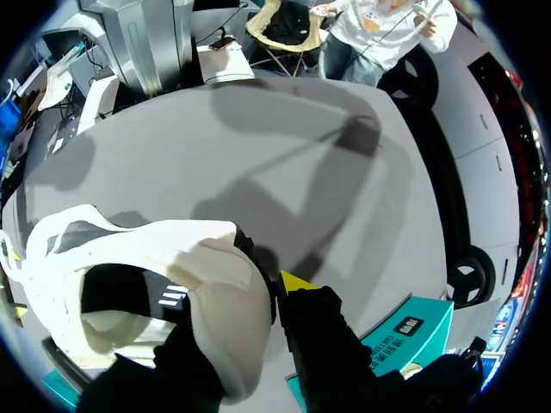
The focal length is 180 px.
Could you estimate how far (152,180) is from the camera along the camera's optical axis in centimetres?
25.8

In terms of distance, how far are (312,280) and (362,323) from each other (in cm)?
17.4

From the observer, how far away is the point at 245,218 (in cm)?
27.9

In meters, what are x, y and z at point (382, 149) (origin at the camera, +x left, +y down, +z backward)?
(-0.294, -0.143, -0.385)

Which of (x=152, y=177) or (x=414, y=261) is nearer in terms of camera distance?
(x=152, y=177)

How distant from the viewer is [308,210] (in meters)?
0.30

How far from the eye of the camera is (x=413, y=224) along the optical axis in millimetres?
366

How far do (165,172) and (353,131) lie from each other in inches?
15.86

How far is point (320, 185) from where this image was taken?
1.047 ft

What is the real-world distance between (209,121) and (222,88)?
0.10 meters

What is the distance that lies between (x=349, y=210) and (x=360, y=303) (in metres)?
0.19

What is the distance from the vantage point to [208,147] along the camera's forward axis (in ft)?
0.95

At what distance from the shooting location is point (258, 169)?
30.0 cm

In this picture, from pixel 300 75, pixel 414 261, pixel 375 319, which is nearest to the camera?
pixel 375 319

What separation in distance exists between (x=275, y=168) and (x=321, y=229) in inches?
5.15

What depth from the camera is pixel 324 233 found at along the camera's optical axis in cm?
30.2

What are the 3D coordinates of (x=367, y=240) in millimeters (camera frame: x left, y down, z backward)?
(-197, 71, -320)

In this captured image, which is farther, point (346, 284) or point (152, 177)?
point (346, 284)

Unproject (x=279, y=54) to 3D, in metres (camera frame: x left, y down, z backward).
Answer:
(-0.095, -1.270, -1.150)

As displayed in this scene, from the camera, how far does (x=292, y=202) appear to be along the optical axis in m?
0.30

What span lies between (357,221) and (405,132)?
0.41 m

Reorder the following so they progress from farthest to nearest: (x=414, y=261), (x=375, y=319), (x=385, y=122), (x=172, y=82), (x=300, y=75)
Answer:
(x=300, y=75) → (x=172, y=82) → (x=385, y=122) → (x=414, y=261) → (x=375, y=319)
